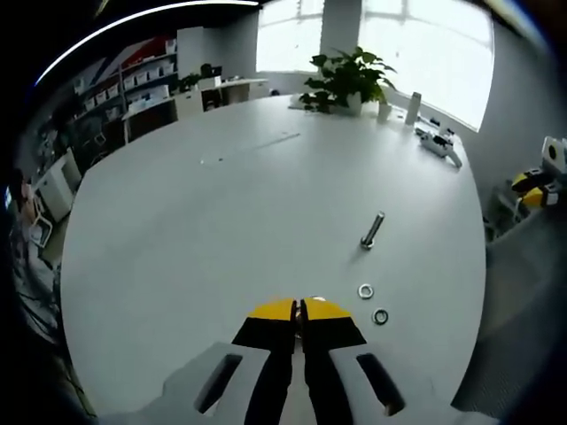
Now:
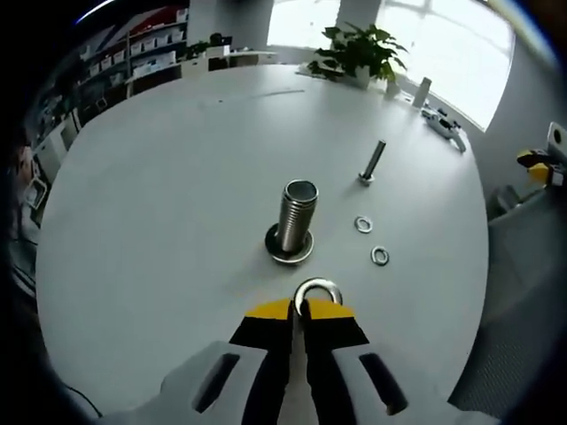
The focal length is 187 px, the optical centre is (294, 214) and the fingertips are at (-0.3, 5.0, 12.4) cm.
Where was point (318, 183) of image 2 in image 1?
[324, 248]
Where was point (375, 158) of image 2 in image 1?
[375, 227]
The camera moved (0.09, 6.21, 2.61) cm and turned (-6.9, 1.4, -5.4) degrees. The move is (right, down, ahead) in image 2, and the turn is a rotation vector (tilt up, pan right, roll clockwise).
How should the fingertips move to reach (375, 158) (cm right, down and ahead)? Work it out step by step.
In image 1: (375, 227)
Lens distortion: too large to triangulate
Depth by eye ≈ 19.0 cm
Right of the camera ≈ 9.1 cm
Down from the camera ≈ -6.3 cm
Offset = (right, down, depth) − fingertips = (9.1, -6.3, 19.0) − (-0.3, 5.0, 12.4) = (9.4, -11.3, 6.6) cm
Between the fingers? no
